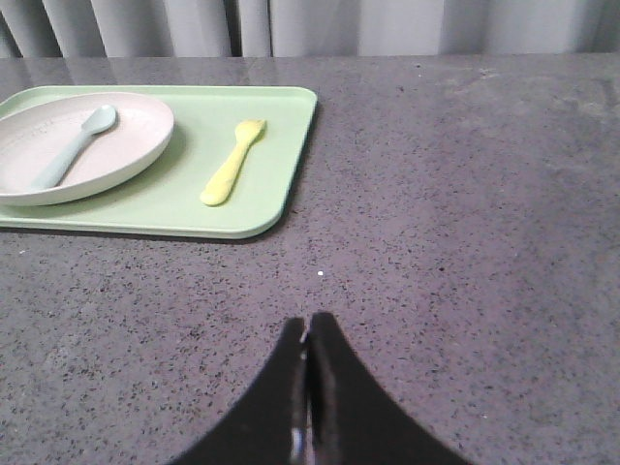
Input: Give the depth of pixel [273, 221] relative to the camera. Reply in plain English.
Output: The camera is 36.2 centimetres from pixel [273, 221].
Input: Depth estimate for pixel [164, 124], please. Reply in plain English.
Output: Estimated at 48.8 centimetres.
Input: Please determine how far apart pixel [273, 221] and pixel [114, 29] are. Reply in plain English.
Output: Around 51.0 centimetres, point to point.
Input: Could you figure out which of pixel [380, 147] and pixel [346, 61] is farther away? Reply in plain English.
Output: It would be pixel [346, 61].
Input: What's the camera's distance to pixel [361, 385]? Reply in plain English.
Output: 8.1 centimetres, roughly.
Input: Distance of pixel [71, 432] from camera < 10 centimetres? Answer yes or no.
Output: No.
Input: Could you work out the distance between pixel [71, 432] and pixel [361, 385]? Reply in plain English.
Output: Best guess: 23.0 centimetres.
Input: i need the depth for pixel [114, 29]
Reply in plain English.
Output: Estimated at 70.3 centimetres.
